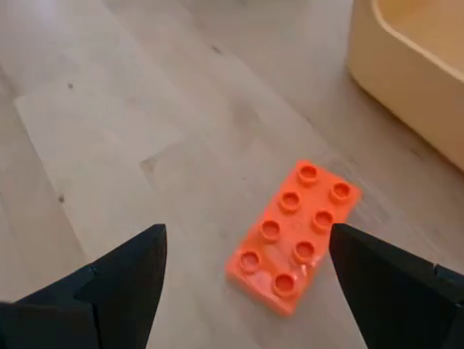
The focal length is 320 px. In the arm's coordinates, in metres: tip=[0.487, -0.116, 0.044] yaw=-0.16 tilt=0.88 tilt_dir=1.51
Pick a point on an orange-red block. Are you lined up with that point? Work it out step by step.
Orange-red block: at (274, 260)
Where the gripper would land if lowered vertically: (251, 256)
Offset right in the image ~ 0.009 m
Offset up in the image ~ -0.001 m
Image right, in the arm's axes = (cos(yaw), sin(yaw)) = (cos(-0.16), sin(-0.16)) = (0.987, -0.159)
Image up, in the arm's axes = (-sin(yaw), cos(yaw)) = (0.159, 0.987)
Move = offset right * image right + offset up * image up = 0.009 * (0.987, -0.159) + (-0.001) * (0.159, 0.987) = (0.009, -0.002) m
New position = tip + move = (0.487, -0.116) + (0.009, -0.002) = (0.496, -0.118) m
Length of the move = sqrt(0.009**2 + (-0.002)**2) = 0.009 m
Lined up (within 0.02 m)? 0.009 < 0.02, so yes
